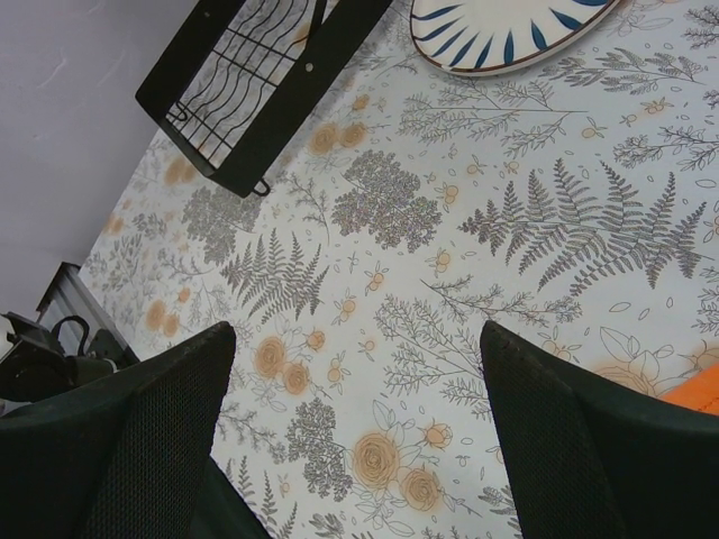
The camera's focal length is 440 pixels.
The plate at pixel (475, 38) — depth? Maybe 393 mm.
You're trying to reach the plate. Move left or right? right
